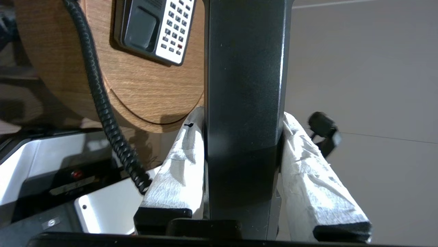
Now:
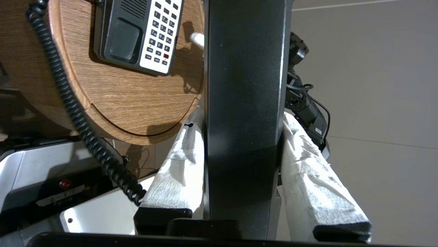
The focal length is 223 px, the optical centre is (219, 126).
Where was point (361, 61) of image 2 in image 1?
[367, 57]
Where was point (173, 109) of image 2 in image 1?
[184, 100]
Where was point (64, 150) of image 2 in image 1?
[77, 140]
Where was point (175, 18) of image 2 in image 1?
[189, 10]
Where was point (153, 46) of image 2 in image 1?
[168, 36]
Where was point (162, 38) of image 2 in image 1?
[177, 28]
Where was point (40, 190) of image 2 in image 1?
[54, 179]
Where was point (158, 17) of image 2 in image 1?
[173, 7]
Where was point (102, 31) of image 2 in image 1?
[123, 18]
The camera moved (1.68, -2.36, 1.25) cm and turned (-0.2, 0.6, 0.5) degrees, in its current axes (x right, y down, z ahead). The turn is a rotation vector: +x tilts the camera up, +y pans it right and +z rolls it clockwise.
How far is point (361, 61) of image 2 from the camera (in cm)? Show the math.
In image 1: (367, 57)
Lens distortion: small
Corrected for the turn = (367, 57) rotated by (0.2, -0.6, -0.5) degrees = (363, 55)
Disparity in y = 55 - 61 = -6 px, too small to triangulate
Estimated depth ≈ 83.0 cm
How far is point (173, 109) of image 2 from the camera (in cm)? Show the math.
In image 1: (184, 100)
Lens distortion: small
Corrected for the turn = (184, 100) rotated by (0.2, -0.6, -0.5) degrees = (181, 99)
Disparity in y = 99 - 109 = -10 px
Pixels from centre = 99 - 126 = -27 px
Depth = (focal length × move down - pixels from centre × move ahead) / disparity = (223 × (-2.36) - (-27) × 1.25) / (-10) = (-526.28 - (-33.75)) / (-10) = -492.53 / (-10) = 49.3 cm
